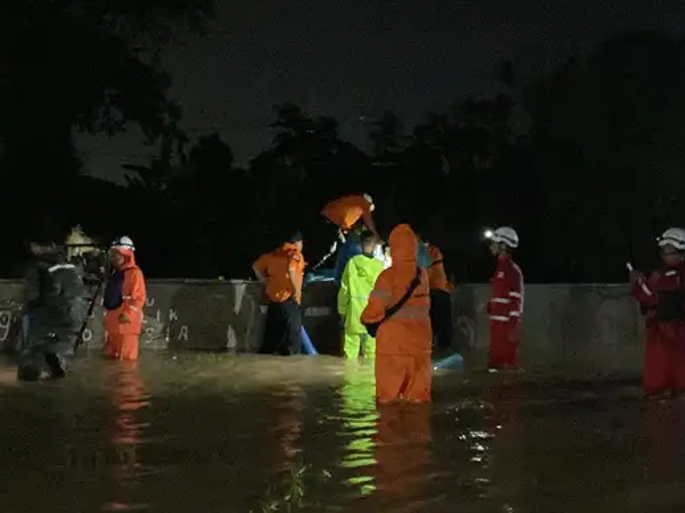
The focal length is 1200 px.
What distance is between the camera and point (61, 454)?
8.23m

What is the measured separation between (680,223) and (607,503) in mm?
22274

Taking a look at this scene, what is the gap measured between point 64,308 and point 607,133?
19496 mm

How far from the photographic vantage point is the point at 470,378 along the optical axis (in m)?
13.1

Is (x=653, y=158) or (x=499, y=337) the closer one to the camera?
(x=499, y=337)

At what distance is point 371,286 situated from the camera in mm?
14880

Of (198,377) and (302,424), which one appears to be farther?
(198,377)

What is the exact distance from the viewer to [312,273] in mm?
17100

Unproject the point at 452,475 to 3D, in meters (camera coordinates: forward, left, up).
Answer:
(7.47, -0.68, -1.36)

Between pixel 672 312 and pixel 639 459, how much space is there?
3.37 meters

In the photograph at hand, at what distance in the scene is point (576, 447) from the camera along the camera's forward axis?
855 cm

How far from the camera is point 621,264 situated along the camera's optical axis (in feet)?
94.5

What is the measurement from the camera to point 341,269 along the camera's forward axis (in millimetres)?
15401

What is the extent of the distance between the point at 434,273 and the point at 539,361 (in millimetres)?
1853

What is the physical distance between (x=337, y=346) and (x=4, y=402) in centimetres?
662

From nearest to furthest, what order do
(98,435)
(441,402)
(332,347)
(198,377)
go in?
1. (98,435)
2. (441,402)
3. (198,377)
4. (332,347)

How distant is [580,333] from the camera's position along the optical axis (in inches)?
678

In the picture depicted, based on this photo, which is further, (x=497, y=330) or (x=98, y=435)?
(x=497, y=330)

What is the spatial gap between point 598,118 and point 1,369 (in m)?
19.5

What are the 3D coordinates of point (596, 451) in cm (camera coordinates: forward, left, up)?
(838, -178, -137)

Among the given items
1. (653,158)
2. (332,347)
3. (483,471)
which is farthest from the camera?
(653,158)

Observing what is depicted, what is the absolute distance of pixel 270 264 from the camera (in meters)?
15.7

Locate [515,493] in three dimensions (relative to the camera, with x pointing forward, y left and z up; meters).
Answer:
(6.95, -1.00, -1.38)
